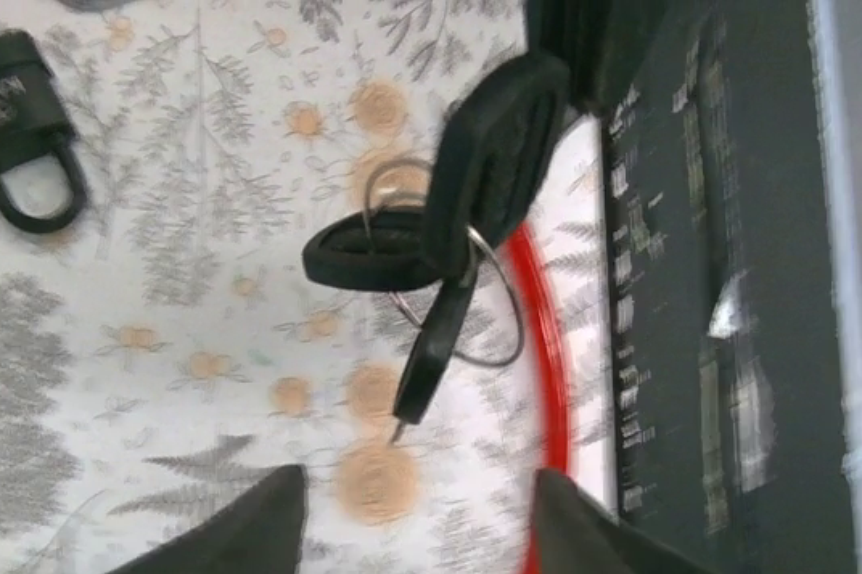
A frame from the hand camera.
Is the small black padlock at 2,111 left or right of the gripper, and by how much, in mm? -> Left: 189 mm
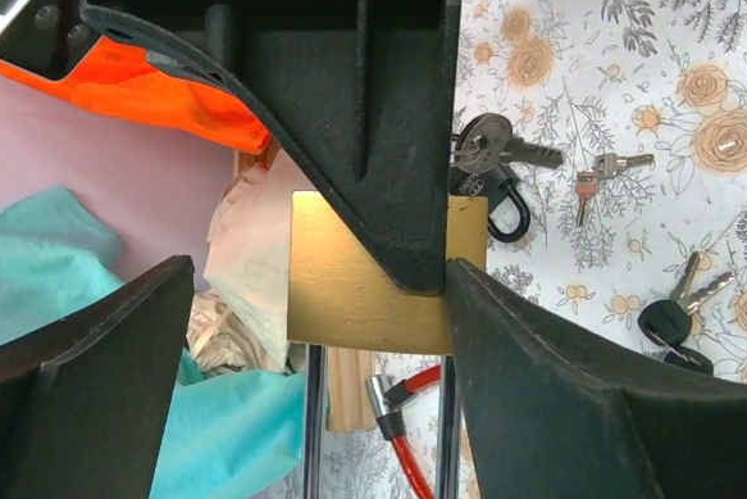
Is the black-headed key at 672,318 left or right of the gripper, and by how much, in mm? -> Right: 221 mm
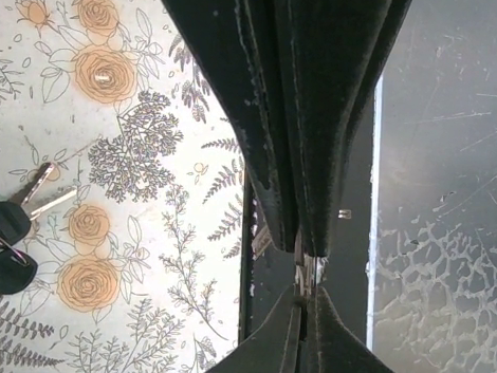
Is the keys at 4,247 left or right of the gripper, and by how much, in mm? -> Left: 191 mm
